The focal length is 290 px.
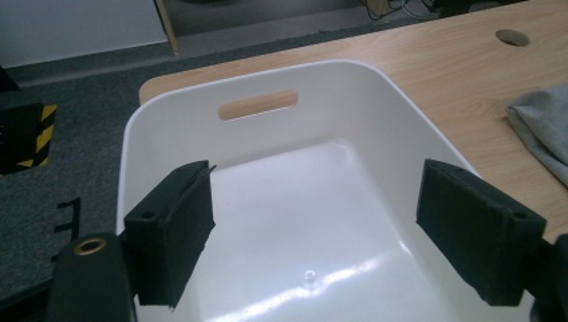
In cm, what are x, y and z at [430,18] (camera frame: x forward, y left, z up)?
(163.8, -82.9, 81.0)

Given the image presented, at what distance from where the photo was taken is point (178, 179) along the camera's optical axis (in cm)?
8.3

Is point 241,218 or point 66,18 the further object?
point 66,18

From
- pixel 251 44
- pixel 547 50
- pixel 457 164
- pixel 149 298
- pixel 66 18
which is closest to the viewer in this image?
pixel 149 298

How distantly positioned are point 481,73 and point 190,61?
4.157 ft

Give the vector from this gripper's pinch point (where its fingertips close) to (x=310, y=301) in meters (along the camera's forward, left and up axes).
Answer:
(0.107, -0.010, -0.100)

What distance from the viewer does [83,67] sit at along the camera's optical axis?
4.285 feet

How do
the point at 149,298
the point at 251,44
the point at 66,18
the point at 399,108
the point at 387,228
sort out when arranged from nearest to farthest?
1. the point at 149,298
2. the point at 399,108
3. the point at 387,228
4. the point at 66,18
5. the point at 251,44

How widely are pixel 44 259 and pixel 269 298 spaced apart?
36.46 inches

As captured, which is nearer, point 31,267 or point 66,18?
point 31,267

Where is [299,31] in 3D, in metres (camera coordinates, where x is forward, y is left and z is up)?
(1.538, -0.077, 0.685)

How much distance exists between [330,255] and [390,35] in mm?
362

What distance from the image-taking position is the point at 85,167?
101.3cm

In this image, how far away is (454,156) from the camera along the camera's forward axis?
187mm

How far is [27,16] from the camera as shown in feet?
3.633

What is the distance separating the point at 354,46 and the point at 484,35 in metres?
0.212

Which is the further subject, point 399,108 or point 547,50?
point 547,50

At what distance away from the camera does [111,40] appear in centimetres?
127.8

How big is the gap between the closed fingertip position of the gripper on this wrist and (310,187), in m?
0.169

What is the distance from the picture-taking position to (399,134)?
23.0 centimetres

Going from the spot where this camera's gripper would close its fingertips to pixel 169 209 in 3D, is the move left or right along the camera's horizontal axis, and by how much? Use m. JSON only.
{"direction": "left", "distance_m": 0.036}

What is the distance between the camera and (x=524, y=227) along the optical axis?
0.065 meters

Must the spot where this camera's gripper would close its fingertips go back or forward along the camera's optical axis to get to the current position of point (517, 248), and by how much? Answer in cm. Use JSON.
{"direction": "back", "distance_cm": 4.6}

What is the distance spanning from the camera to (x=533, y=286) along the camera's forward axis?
2.62 inches

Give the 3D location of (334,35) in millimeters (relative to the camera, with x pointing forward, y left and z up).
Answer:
(1520, -259, 656)

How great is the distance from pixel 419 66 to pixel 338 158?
209mm

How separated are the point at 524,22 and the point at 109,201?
112.8 cm
